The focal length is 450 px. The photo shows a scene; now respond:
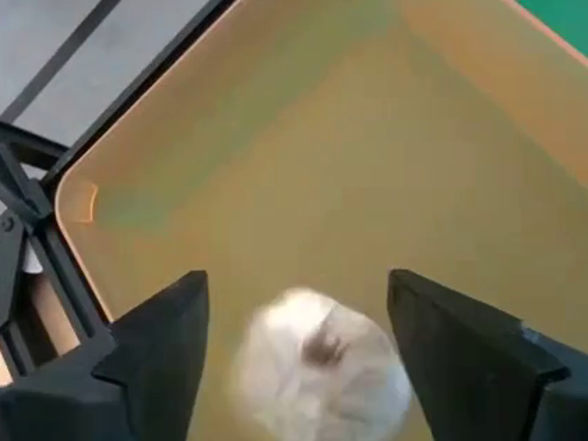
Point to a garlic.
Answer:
(321, 370)

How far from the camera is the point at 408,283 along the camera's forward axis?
98 mm

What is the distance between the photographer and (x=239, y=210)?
0.784 feet

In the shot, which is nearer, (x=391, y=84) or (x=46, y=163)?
(x=391, y=84)

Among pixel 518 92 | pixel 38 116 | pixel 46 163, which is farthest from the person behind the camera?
pixel 38 116

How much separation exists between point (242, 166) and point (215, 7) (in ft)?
0.28

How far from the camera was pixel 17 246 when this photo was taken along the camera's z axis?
0.848 ft

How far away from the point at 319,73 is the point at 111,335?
190mm

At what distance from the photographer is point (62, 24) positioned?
4.945 ft

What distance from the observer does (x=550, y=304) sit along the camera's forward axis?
19.1cm

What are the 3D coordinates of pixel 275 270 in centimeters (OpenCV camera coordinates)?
(-1.0, 2.5, 22.7)

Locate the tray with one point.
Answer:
(476, 173)

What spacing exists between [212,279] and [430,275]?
108 millimetres

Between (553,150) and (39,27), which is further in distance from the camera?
(39,27)

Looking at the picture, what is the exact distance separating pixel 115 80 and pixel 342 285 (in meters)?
1.40

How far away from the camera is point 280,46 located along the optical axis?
0.21 m

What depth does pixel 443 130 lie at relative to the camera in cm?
21.2

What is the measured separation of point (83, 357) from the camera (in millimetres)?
64

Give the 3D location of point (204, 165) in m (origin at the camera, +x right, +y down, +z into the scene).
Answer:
(-0.048, -0.029, 0.239)
